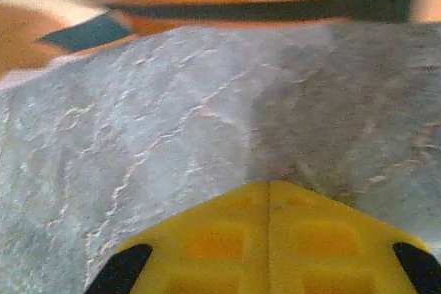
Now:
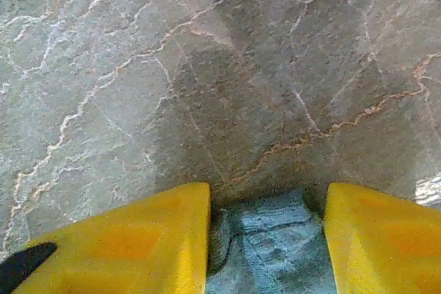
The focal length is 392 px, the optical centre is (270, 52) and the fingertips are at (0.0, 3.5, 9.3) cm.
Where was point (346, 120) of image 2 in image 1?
[354, 189]
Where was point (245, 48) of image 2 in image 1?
[250, 126]
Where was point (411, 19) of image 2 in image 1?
[404, 90]
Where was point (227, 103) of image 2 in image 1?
[242, 175]
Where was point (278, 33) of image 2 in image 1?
[277, 111]
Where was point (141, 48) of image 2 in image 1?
[165, 130]
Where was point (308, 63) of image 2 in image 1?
[309, 137]
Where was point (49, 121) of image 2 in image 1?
[104, 191]
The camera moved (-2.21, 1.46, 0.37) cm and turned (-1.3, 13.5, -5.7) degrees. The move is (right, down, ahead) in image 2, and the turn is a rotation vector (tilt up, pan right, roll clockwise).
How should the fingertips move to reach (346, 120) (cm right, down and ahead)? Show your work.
In image 1: (354, 189)
Lens distortion: small
Without the rotation = (354, 189) rotated by (1.3, -13.5, 5.7) degrees = (247, 180)
Shift in x = 247 - 346 = -99 px
Pixels from centre = 247 - 270 = -23 px
Depth = (focal length * move right - pixels from centre * move ahead) / shift = (392 * (-2.21) - (-23) * 0.37) / (-99) = (-866.32 - (-8.51)) / (-99) = -857.81 / (-99) = 8.7 cm
Right of the camera = (x - centre x) * depth / focal length = (346 - 270) * 8.7 / 392 = 1.7 cm
Down from the camera = (y - centre y) * depth / focal length = (120 - 52) * 8.7 / 392 = 1.5 cm
From the fingertips = (right, down, depth) - fingertips = (1.7, 1.5, 8.7) - (0.0, 3.5, 9.3) = (1.7, -2.0, -0.6) cm
Would closing now pinch that exact spot? no
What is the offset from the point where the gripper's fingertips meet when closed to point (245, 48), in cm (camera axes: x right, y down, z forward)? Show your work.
In image 1: (250, 126)
Lens distortion: small
Without the rotation = (250, 126) rotated by (1.3, -13.5, 5.7) degrees = (148, 113)
Shift in x = 148 - 245 = -97 px
Pixels from centre = 148 - 270 = -122 px
Depth = (focal length * move right - pixels from centre * move ahead) / shift = (392 * (-2.21) - (-122) * 0.37) / (-97) = (-866.32 - (-45.14)) / (-97) = -821.18 / (-97) = 8.5 cm
Right of the camera = (x - centre x) * depth / focal length = (245 - 270) * 8.5 / 392 = -0.5 cm
Down from the camera = (y - centre y) * depth / focal length = (48 - 52) * 8.5 / 392 = -0.1 cm
From the fingertips = (right, down, depth) - fingertips = (-0.5, -0.1, 8.5) - (0.0, 3.5, 9.3) = (-0.5, -3.6, -0.8) cm
Would closing now pinch that exact spot? no
